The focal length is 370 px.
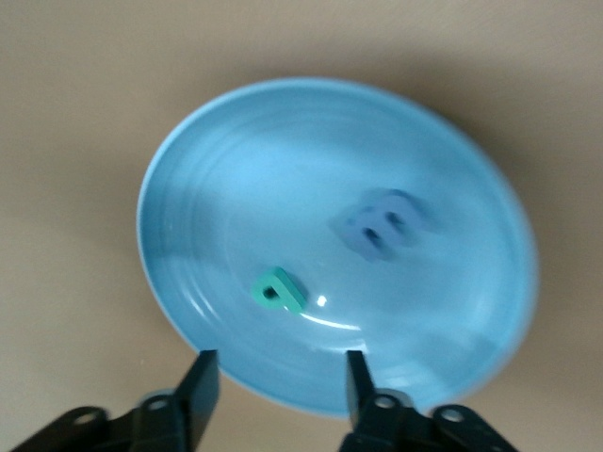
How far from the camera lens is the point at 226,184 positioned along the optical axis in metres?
0.192

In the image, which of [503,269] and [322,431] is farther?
[322,431]

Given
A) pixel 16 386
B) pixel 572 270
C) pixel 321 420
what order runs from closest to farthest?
pixel 572 270
pixel 321 420
pixel 16 386

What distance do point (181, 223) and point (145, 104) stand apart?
0.065m

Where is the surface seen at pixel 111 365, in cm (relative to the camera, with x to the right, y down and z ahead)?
(-16.4, 11.6, 30.9)

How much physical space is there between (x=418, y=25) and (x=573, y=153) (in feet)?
0.272

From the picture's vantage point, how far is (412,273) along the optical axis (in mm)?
190

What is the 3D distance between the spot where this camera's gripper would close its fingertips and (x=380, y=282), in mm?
70

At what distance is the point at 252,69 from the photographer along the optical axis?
166 millimetres

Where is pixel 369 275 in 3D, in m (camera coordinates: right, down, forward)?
(0.035, 0.024, 0.197)

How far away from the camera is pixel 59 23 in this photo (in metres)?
0.177

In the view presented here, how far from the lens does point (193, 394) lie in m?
0.126

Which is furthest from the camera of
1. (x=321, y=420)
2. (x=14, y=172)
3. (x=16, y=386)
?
(x=16, y=386)

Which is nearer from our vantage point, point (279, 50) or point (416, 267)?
point (279, 50)

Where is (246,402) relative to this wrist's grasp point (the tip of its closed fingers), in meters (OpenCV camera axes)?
(-0.035, 0.074, 0.123)

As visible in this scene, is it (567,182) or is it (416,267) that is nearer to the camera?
(567,182)

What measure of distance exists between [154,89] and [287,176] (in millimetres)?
79

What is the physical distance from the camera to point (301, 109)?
158 millimetres

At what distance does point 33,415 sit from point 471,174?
0.486 metres

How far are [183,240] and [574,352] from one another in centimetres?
22.2

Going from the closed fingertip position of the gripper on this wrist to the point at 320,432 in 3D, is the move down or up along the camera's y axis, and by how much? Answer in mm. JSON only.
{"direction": "down", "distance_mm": 95}

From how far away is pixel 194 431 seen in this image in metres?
0.126

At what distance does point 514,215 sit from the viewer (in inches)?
5.62

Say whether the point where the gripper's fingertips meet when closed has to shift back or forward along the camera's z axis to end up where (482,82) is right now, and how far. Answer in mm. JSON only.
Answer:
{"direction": "back", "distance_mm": 18}

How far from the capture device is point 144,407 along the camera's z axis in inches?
4.41

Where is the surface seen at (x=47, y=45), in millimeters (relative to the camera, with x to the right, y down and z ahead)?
(-130, -94, 184)

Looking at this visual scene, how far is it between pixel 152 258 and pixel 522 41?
0.200m
